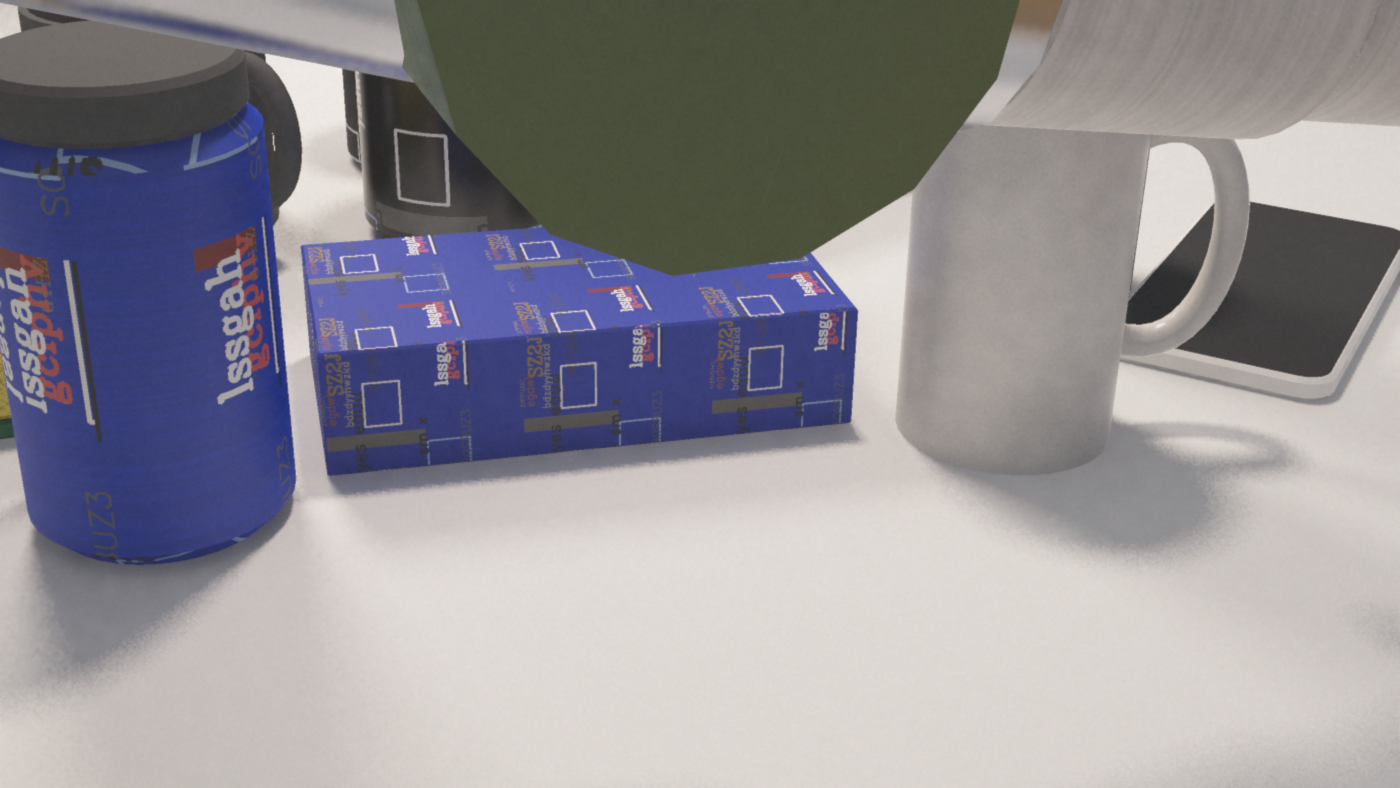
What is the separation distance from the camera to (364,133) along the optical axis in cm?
66.5

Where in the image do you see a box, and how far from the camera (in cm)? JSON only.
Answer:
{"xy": [559, 349], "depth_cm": 51.7}

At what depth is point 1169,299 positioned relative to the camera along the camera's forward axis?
625 mm

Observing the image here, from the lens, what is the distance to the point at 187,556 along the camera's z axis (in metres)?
0.471

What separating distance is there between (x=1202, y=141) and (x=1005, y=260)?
0.239 feet

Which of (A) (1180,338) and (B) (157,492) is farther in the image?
(A) (1180,338)

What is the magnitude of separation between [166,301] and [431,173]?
22.4 cm

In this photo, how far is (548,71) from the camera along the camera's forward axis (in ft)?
0.890

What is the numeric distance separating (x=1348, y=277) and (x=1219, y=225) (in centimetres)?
14.0

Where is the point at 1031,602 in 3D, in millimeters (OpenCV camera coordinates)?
(86, 54, 464)

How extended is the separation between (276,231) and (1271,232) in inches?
15.06

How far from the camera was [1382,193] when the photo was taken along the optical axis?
0.753 metres

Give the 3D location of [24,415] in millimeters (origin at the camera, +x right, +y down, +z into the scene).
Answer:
(-172, 5, 457)

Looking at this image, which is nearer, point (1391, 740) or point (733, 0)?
point (733, 0)

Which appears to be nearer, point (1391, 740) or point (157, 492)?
point (1391, 740)

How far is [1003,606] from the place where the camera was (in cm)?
46.2

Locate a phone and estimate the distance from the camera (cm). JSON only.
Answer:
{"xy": [1276, 300], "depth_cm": 62.6}

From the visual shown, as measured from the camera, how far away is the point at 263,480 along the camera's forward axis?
47.6 centimetres

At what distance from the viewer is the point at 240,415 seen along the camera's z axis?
46.2 cm
